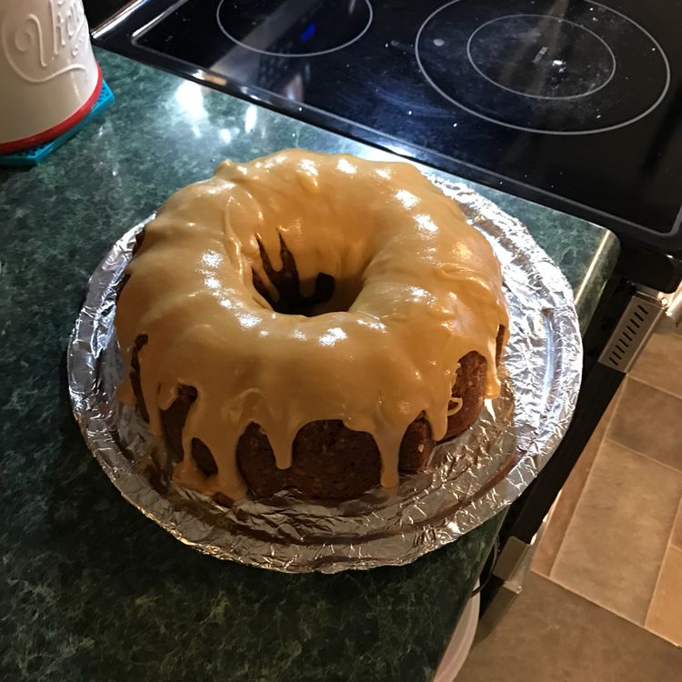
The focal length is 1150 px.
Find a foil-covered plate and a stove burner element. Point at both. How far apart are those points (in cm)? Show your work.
Foil-covered plate: pixel (376, 513), depth ≈ 72.0 cm
Stove burner element: pixel (541, 56), depth ≈ 107.1 cm
Offset in the image plane ≈ 40.8 cm
Depth offset = 107.1 - 72.0 = 35.1 cm
Total distance = sqrt(offset in the image plane^2 + depth offset^2) = sqrt(40.8^2 + 35.1^2) = 53.8 cm
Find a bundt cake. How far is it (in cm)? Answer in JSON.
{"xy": [309, 325], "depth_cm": 69.8}
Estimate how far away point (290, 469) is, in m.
0.710
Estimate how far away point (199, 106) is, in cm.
96.8
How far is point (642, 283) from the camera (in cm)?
88.5
